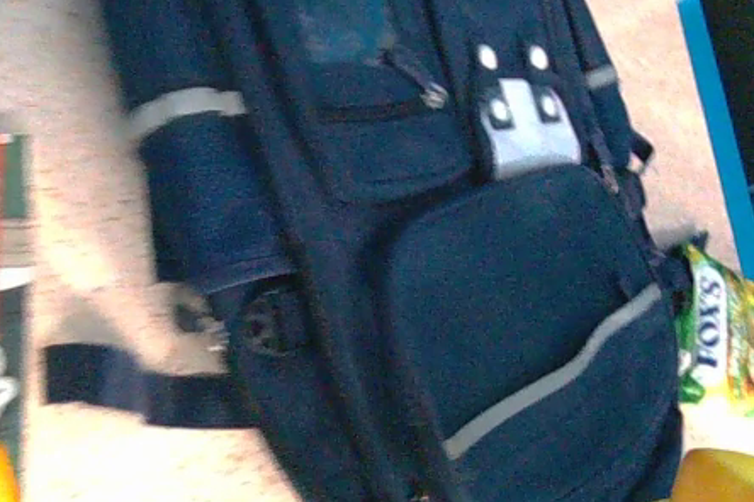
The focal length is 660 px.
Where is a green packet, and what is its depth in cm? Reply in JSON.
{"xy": [727, 329], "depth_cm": 53.8}
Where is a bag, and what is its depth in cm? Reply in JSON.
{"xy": [391, 146], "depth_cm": 32.5}
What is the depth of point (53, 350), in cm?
27.8
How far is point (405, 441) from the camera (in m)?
0.293
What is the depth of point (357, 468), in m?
0.293
